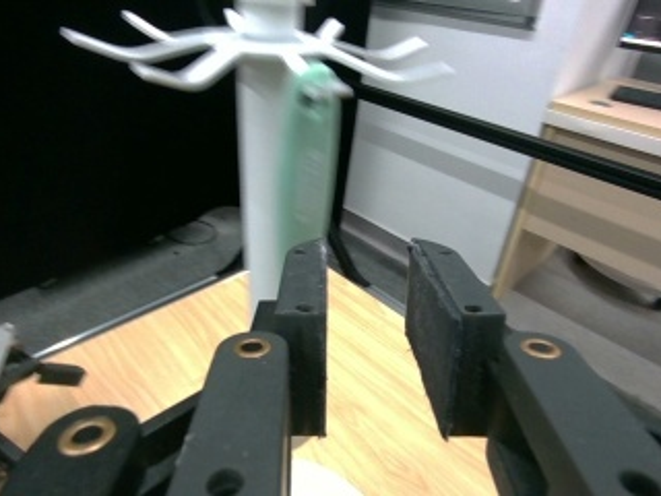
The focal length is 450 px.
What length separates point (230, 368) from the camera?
6.3 cm

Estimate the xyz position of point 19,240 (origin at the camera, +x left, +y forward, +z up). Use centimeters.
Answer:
(90.1, 129.2, 2.1)

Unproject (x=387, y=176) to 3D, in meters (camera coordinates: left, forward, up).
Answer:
(-0.223, 1.764, 0.280)

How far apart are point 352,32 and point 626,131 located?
90.0 cm

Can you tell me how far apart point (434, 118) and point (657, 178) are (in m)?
0.525

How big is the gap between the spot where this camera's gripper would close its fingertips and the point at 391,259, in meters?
1.753

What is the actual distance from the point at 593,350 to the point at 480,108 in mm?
873

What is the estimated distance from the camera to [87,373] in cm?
53.8

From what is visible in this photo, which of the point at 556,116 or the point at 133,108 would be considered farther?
the point at 133,108

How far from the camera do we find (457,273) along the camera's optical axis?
0.087 m

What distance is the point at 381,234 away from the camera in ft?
6.173

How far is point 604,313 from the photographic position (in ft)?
5.351

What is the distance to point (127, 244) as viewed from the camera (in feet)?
5.125

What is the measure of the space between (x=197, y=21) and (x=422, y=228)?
104.0cm

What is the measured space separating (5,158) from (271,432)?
1419 millimetres

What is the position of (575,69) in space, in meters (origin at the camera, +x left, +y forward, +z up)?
(-0.700, 1.275, 0.511)

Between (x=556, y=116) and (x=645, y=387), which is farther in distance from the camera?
(x=645, y=387)

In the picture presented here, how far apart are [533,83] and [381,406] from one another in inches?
43.28

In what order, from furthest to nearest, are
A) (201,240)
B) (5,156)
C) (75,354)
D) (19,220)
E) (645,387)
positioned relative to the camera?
(201,240), (645,387), (19,220), (5,156), (75,354)

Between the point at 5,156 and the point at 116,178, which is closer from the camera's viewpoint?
the point at 5,156

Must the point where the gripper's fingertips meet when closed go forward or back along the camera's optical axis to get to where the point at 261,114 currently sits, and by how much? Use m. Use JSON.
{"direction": "forward", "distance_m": 0.035}

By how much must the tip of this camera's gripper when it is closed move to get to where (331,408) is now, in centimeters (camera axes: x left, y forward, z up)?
(0.7, 40.8, -17.9)

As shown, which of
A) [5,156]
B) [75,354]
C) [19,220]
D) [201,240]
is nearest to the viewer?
[75,354]

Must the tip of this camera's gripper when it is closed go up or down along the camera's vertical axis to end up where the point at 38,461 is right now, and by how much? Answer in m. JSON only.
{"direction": "down", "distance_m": 0.018}

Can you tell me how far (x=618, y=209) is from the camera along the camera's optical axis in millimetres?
1253

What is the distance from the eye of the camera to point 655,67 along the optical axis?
161.3 cm

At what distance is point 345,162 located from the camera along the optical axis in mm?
1843
